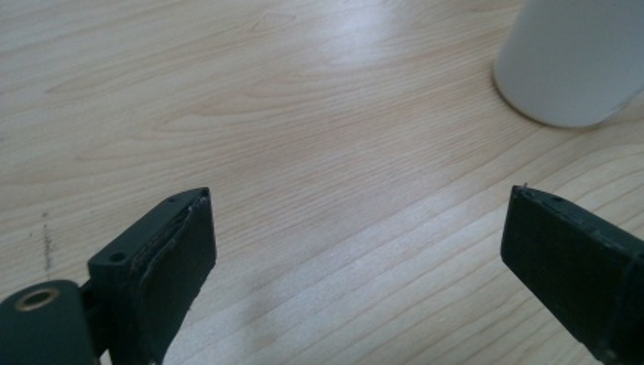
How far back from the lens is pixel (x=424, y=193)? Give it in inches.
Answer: 6.4
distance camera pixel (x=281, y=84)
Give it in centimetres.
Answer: 19.6
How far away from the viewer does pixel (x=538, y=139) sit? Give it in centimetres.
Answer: 18.0
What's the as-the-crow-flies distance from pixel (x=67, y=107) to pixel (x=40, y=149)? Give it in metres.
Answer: 0.029
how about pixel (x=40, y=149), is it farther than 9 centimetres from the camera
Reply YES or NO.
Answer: YES
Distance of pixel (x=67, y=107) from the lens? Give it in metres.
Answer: 0.186
